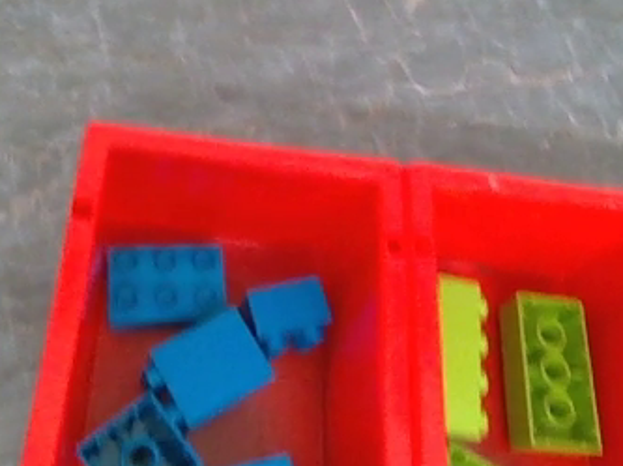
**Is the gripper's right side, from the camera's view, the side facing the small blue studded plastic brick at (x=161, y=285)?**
no

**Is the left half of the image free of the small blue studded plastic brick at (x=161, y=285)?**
no

